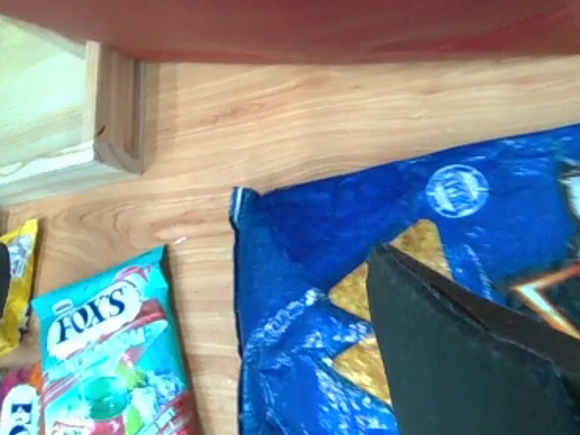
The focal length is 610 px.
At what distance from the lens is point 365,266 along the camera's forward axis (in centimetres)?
33.3

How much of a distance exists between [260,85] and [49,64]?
0.244 meters

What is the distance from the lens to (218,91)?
443 mm

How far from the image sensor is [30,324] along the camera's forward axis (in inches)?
19.80

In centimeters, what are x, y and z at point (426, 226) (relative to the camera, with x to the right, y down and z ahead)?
(7.0, 0.4, 32.9)

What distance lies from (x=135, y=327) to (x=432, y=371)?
0.330 m

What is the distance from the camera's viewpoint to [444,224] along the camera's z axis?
0.326m

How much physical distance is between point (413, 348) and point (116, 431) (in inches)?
13.50

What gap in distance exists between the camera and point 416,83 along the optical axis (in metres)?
0.368

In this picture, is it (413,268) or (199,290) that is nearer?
(413,268)

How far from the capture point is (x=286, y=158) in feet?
1.327

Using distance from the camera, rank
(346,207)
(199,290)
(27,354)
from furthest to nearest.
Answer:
1. (27,354)
2. (199,290)
3. (346,207)

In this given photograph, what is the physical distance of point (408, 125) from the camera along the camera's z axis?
36.7 cm

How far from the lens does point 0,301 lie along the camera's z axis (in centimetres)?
14.1

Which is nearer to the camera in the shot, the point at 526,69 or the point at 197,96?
the point at 526,69

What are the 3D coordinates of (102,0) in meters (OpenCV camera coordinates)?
(-0.084, -0.097, 0.260)

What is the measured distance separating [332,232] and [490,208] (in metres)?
0.083

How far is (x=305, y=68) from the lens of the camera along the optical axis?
40.8 centimetres

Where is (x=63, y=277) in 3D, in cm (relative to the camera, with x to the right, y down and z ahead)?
(-19.0, 5.1, 49.5)

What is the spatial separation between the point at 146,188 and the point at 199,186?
5.3cm

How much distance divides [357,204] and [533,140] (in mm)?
95

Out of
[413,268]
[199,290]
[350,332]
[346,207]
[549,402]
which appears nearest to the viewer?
[549,402]

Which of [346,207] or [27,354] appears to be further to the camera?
[27,354]
